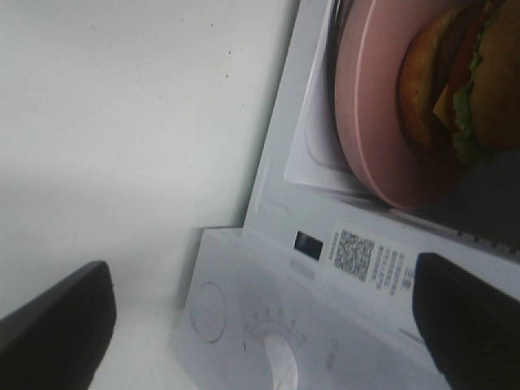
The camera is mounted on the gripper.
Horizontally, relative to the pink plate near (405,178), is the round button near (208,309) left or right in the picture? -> left
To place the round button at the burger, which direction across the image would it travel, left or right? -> right
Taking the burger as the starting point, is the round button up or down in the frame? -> down
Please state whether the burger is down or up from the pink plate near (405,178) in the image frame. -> up
